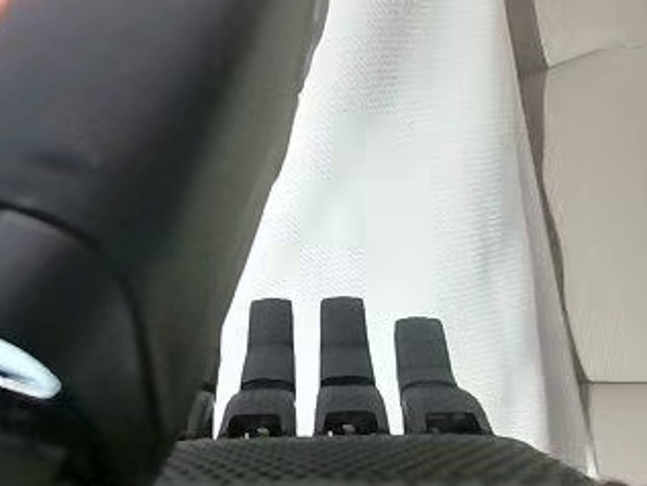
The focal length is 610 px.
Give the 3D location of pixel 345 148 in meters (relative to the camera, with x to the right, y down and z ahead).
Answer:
(0.014, -0.064, 0.421)

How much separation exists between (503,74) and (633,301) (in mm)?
195

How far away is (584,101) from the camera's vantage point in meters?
0.489

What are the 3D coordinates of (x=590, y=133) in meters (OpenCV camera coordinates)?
(0.194, -0.080, 0.488)

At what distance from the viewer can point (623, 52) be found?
1.578ft

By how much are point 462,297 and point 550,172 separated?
127 millimetres

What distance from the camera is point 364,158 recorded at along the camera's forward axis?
16.63 inches

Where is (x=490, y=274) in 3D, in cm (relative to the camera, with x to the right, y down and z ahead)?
(11.4, 2.2, 44.3)

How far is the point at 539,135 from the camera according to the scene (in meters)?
0.491

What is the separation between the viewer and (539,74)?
1.603 ft

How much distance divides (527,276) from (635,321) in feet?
0.322

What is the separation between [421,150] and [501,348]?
14.8 cm

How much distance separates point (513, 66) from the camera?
46.5cm

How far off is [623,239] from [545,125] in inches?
3.99

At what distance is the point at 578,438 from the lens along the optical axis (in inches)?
19.48

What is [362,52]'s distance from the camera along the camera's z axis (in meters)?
0.419

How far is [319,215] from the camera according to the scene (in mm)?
426
